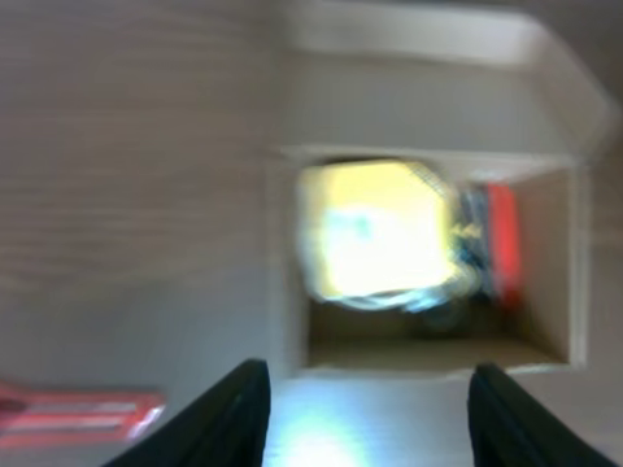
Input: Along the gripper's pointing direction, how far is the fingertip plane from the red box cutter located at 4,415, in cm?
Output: Estimated 15.7 cm.
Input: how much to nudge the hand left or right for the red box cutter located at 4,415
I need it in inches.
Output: 11.0 in to the left, more or less.
